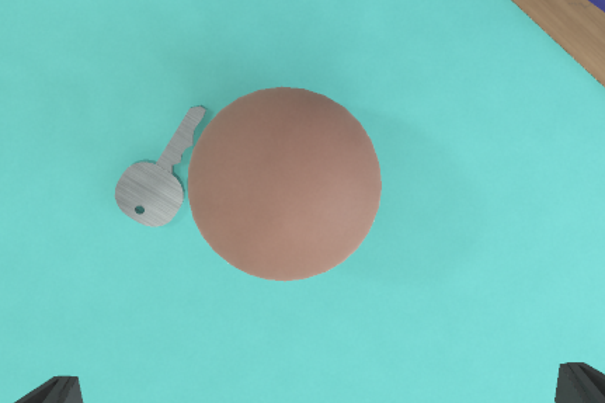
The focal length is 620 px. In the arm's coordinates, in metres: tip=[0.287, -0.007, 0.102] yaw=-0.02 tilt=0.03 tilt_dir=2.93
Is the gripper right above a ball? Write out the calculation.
Ball: pixel (284, 183)
Going straight down, the gripper lands at: (320, 210)
Error right in the image ≈ -0.010 m
Error up in the image ≈ 0.009 m
Image right, in the arm's axes = (cos(yaw), sin(yaw)) = (cos(-0.02), sin(-0.02)) = (1.000, -0.020)
Image up, in the arm's axes = (-sin(yaw), cos(yaw)) = (0.020, 1.000)
Move = error right * image right + error up * image up = -0.010 * (1.000, -0.020) + 0.009 * (0.020, 1.000) = (-0.010, 0.009) m
Goal = tip + move = (0.287, -0.007) + (-0.010, 0.009) = (0.277, 0.002) m
Length of the move = sqrt((-0.010)^2 + 0.009^2) = 0.013 m
Lined up (within 0.02 m)? 0.013 < 0.02, so yes
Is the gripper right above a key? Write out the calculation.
Key: pixel (157, 179)
Going straight down, the gripper lands at: (320, 210)
Error right in the image ≈ -0.066 m
Error up in the image ≈ -0.010 m, after correcting for the viewing angle (in raw pixels, the point is above the landing spot)
Image right, in the arm's axes = (cos(yaw), sin(yaw)) = (cos(-0.02), sin(-0.02)) = (1.000, -0.020)
Image up, in the arm's axes = (-sin(yaw), cos(yaw)) = (0.020, 1.000)
Move = error right * image right + error up * image up = -0.066 * (1.000, -0.020) + (-0.010) * (0.020, 1.000) = (-0.066, -0.009) m
Goal = tip + move = (0.287, -0.007) + (-0.066, -0.009) = (0.221, -0.016) m
Length of the move = sqrt((-0.066)^2 + (-0.009)^2) = 0.067 m
Lined up (within 0.02 m)? 0.067 >= 0.02, so no
